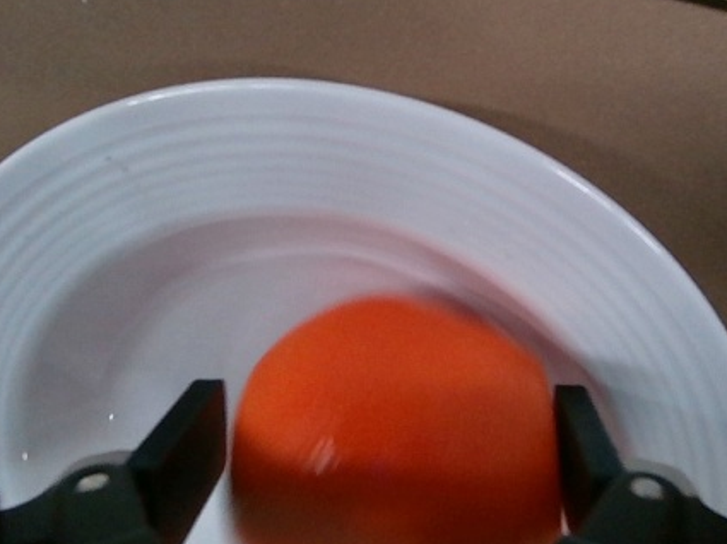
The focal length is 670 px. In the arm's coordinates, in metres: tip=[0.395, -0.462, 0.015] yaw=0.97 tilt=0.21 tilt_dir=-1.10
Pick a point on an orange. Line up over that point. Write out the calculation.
Orange: pixel (394, 445)
Going straight down, the gripper lands at: (402, 381)
Offset right in the image ≈ 0.007 m
Offset up in the image ≈ 0.023 m (measured parallel to the ground, though from here the point appears below the landing spot)
Image right, in the arm's axes = (cos(yaw), sin(yaw)) = (cos(0.97), sin(0.97)) = (0.565, 0.825)
Image up, in the arm's axes = (-sin(yaw), cos(yaw)) = (-0.825, 0.565)
Move = offset right · image right + offset up · image up = 0.007 · (0.565, 0.825) + 0.023 · (-0.825, 0.565) = (-0.015, 0.019) m
Goal = tip + move = (0.395, -0.462) + (-0.015, 0.019) = (0.380, -0.443) m
Length of the move = √((-0.015)² + 0.019²) = 0.024 m
Already lined up (within 0.02 m)? 0.024 ≥ 0.02, so no
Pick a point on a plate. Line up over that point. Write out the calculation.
Plate: pixel (135, 257)
Going straight down, the gripper lands at: (402, 381)
Offset right in the image ≈ -0.060 m
Offset up in the image ≈ 0.045 m
Image right, in the arm's axes = (cos(yaw), sin(yaw)) = (cos(0.97), sin(0.97)) = (0.565, 0.825)
Image up, in the arm's axes = (-sin(yaw), cos(yaw)) = (-0.825, 0.565)
Move = offset right · image right + offset up · image up = -0.060 · (0.565, 0.825) + 0.045 · (-0.825, 0.565) = (-0.071, -0.024) m
Goal = tip + move = (0.395, -0.462) + (-0.071, -0.024) = (0.324, -0.486) m
Length of the move = √((-0.071)² + (-0.024)²) = 0.075 m
Already lined up (within 0.02 m)? 0.075 ≥ 0.02, so no
